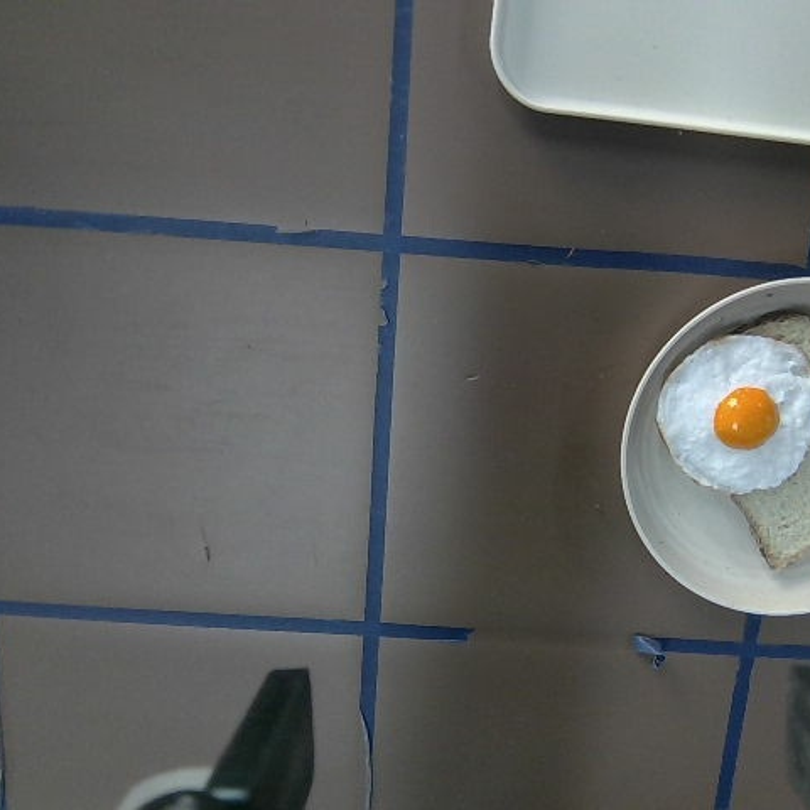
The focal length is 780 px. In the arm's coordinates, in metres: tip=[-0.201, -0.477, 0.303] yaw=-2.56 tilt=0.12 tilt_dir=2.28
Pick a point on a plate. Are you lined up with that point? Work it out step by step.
Plate: at (689, 523)
Spot straight below the gripper: (494, 390)
Offset right in the image ≈ 0.118 m
Offset up in the image ≈ -0.083 m
Image right, in the arm's axes = (cos(yaw), sin(yaw)) = (cos(-2.56), sin(-2.56)) = (-0.836, -0.549)
Image up, in the arm's axes = (-sin(yaw), cos(yaw)) = (0.549, -0.836)
Move = offset right × image right + offset up × image up = 0.118 × (-0.836, -0.549) + (-0.083) × (0.549, -0.836) = (-0.144, 0.005) m
Target = tip + move = (-0.201, -0.477) + (-0.144, 0.005) = (-0.345, -0.472) m
Length of the move = √((-0.144)² + 0.005²) = 0.144 m
Lined up (within 0.02 m)? 0.144 ≥ 0.02, so no
